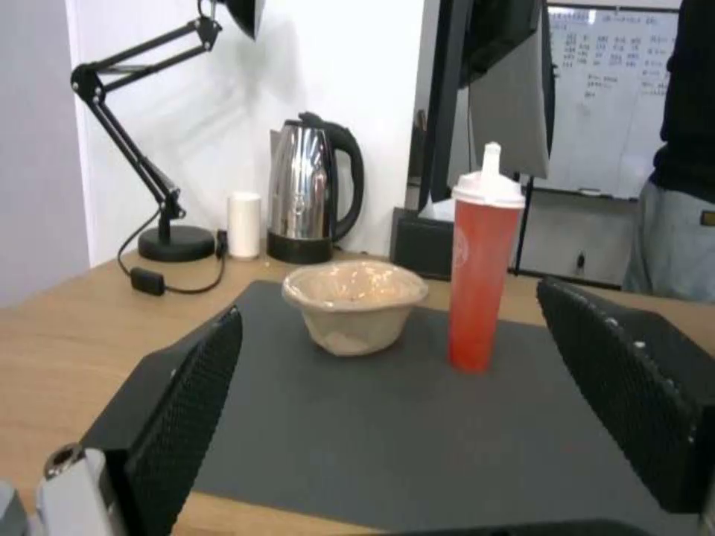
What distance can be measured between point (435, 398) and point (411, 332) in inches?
5.69

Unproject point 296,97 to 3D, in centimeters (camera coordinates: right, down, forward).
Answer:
(-14.4, -30.9, 85.6)

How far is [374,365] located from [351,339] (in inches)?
1.64

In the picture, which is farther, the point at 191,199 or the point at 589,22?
the point at 589,22

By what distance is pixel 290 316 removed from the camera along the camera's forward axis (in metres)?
0.564

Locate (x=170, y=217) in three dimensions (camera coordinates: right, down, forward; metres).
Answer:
(-0.374, -0.085, 0.733)

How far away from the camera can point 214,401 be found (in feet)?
0.324

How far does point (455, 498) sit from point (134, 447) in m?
0.288

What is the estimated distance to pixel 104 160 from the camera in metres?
0.929

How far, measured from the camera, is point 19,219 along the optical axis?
0.835 metres

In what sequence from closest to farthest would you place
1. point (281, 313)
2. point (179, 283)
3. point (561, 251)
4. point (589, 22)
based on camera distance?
1. point (281, 313)
2. point (179, 283)
3. point (589, 22)
4. point (561, 251)

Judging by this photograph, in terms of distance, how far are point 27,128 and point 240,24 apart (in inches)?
21.97

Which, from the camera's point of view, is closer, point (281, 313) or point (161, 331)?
point (161, 331)

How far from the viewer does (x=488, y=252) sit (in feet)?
1.432

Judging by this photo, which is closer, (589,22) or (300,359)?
(300,359)

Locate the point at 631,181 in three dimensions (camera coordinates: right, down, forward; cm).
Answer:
(204.4, -52.3, 273.7)

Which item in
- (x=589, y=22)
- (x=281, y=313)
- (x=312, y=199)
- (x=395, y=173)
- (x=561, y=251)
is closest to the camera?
(x=281, y=313)

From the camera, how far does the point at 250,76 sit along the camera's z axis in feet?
2.805

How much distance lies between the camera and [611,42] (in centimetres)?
255.7

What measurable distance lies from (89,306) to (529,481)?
1.882 ft

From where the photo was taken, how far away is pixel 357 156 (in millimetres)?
800

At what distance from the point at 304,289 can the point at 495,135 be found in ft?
5.860

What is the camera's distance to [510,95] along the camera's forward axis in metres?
1.781
